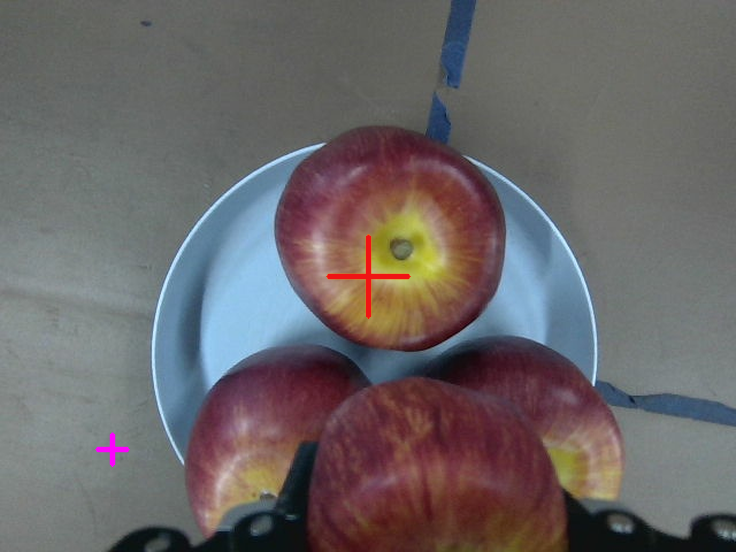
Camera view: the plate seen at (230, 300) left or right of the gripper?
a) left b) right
a)
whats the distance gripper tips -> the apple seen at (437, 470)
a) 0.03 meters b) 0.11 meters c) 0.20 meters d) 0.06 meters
d)
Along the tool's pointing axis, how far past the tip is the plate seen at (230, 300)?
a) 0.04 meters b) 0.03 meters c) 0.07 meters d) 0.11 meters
c)
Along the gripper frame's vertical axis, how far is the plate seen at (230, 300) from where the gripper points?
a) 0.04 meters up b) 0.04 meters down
a)
